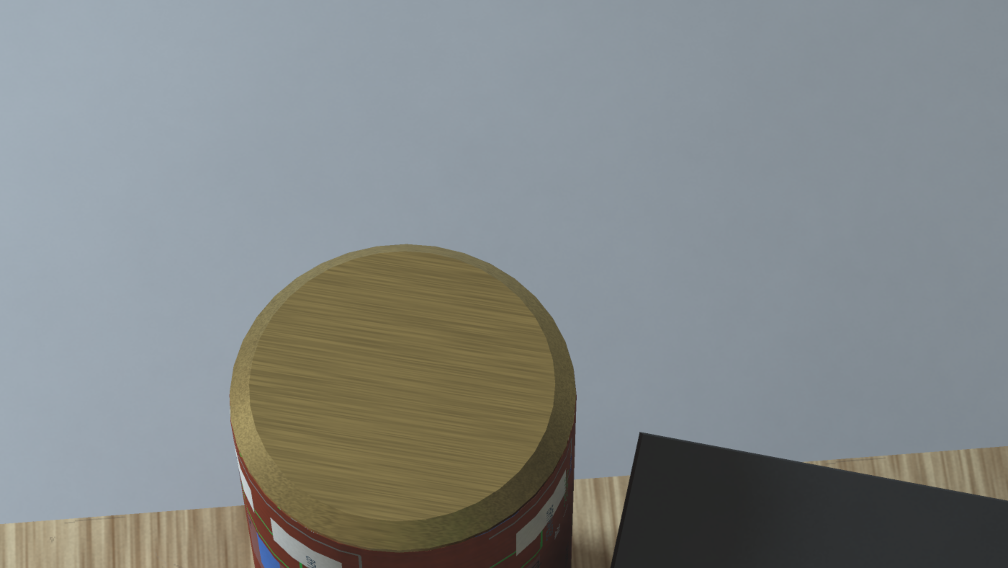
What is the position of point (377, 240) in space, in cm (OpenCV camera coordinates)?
(-3.0, -1.0, 76.9)

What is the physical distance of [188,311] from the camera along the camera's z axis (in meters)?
0.759

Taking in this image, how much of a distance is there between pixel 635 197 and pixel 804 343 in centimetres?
5.6

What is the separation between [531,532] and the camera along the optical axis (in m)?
0.615

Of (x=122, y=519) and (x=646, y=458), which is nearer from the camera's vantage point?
(x=646, y=458)

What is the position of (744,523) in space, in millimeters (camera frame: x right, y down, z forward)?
(47, 47, 627)

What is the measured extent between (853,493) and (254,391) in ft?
0.391

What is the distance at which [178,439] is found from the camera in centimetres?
74.2

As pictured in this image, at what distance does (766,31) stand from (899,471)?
125mm

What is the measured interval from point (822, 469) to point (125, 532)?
0.585 ft

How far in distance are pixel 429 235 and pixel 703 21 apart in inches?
3.59

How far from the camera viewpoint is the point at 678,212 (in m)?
0.772

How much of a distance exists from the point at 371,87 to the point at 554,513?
197 millimetres

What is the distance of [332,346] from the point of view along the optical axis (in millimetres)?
614

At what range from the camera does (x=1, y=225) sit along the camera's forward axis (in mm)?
771

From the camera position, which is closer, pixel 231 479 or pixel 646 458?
pixel 646 458

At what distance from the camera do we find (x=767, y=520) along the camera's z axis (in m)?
0.628

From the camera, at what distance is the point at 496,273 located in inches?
24.58

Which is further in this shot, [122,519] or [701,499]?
[122,519]

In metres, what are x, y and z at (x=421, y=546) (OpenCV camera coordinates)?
(-0.015, 0.049, 0.597)

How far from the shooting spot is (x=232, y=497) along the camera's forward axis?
0.735m
